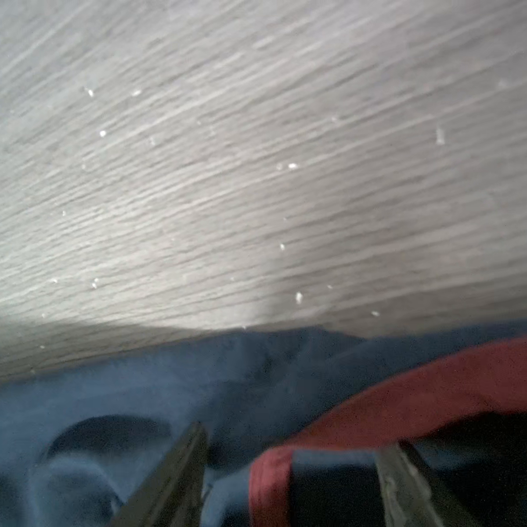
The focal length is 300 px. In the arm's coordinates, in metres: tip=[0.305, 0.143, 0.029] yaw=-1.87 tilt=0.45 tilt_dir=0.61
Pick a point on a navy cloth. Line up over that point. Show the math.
Navy cloth: pixel (40, 451)
Spot straight below the gripper: (294, 432)
Offset right in the image ≈ -0.126 m
Offset up in the image ≈ -0.040 m
Image right, in the arm's axes = (cos(yaw), sin(yaw)) = (cos(-1.87), sin(-1.87)) = (-0.295, -0.956)
Image up, in the arm's axes = (-sin(yaw), cos(yaw)) = (0.956, -0.295)
Move = offset right × image right + offset up × image up = -0.126 × (-0.295, -0.956) + (-0.040) × (0.956, -0.295) = (-0.001, 0.132) m
Goal = tip + move = (0.305, 0.143) + (-0.001, 0.132) = (0.304, 0.275) m
Distance to move = √((-0.001)² + 0.132²) = 0.132 m
Already lined up (within 0.02 m)? 0.132 ≥ 0.02, so no
